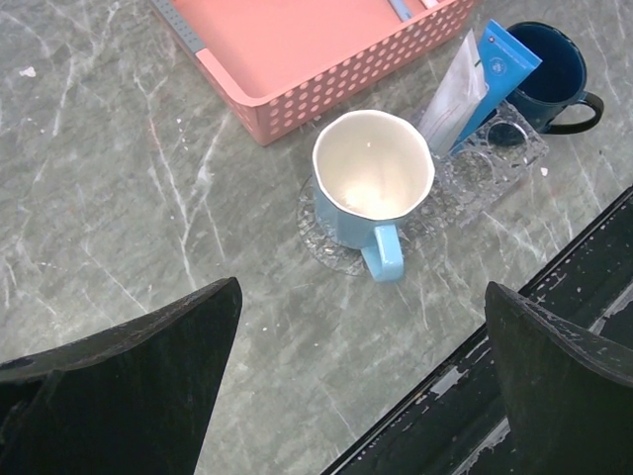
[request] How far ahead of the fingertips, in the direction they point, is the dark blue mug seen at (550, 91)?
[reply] 31.0 cm
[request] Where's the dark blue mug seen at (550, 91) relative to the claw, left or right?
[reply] right
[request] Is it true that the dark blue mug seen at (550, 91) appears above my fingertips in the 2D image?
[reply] yes
